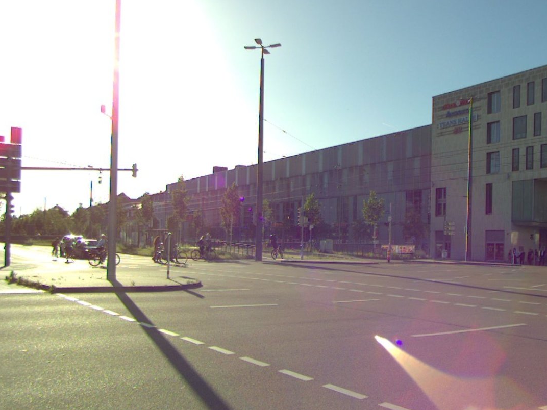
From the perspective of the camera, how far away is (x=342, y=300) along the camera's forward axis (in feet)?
36.0

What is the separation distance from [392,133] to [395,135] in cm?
64

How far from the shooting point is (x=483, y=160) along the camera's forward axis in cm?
6108

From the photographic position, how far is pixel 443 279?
55.7ft

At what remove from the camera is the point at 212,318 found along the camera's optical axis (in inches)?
333

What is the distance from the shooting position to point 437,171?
6661cm

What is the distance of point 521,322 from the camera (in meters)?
8.82

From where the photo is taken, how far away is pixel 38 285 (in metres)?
11.8

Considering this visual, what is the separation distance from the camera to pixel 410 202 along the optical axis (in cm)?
6525

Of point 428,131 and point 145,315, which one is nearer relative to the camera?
point 145,315

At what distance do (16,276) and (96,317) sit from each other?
22.5ft

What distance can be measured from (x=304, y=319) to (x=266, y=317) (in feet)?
2.13

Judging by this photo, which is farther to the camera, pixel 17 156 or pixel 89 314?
pixel 17 156

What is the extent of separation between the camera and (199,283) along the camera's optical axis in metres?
13.7

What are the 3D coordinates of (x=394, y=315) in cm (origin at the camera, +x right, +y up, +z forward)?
(221, -195, 904)

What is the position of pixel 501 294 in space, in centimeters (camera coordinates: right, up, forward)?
(591, -223, 1282)

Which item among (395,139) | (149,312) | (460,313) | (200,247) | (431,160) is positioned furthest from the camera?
(395,139)

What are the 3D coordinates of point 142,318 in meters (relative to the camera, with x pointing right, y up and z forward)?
(-2.12, -1.76, 8.07)

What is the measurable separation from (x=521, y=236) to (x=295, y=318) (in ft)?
192

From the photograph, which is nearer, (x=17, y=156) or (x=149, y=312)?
(x=149, y=312)

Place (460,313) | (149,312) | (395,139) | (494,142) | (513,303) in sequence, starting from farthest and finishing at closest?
1. (395,139)
2. (494,142)
3. (513,303)
4. (460,313)
5. (149,312)

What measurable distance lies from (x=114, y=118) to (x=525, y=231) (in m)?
57.3

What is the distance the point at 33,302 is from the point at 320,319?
17.3 feet
